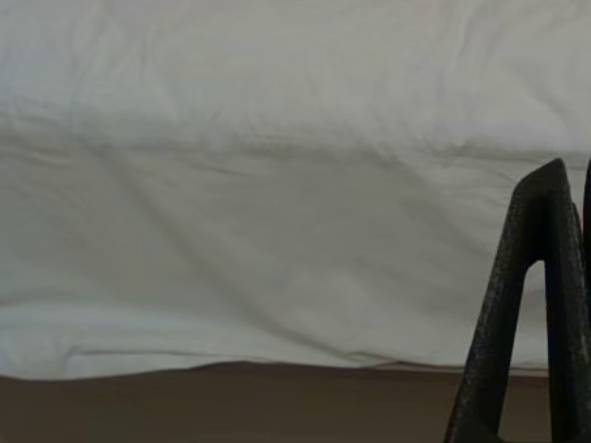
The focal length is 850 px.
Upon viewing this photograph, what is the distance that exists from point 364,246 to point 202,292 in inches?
5.95

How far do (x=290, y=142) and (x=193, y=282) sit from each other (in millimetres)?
167

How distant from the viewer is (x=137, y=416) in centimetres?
103.0

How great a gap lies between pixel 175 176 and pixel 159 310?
145mm

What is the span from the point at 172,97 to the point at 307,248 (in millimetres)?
154

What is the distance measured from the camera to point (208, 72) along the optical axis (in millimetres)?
684

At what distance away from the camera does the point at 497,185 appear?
636 millimetres

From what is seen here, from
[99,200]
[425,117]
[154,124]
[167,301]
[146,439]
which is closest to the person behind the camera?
[425,117]

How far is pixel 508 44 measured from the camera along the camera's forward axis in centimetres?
66.3

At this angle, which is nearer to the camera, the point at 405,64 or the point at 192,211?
the point at 405,64

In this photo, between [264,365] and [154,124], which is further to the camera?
[264,365]

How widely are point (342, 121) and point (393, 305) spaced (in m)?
0.169

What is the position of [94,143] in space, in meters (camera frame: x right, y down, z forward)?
(-0.147, -0.058, 0.698)

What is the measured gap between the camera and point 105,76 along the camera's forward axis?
69.9cm

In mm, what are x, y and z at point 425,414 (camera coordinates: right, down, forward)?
(147, 223, 976)

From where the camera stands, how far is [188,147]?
0.680 meters

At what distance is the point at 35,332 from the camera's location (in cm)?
81.4

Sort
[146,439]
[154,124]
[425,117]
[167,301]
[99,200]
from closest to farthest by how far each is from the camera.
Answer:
[425,117]
[154,124]
[99,200]
[167,301]
[146,439]

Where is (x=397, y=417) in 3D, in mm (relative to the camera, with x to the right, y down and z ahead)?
(115, 227, 987)

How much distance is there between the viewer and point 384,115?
0.642 meters

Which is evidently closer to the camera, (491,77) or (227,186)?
(491,77)

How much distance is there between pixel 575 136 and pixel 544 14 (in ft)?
0.442

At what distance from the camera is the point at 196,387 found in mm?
988
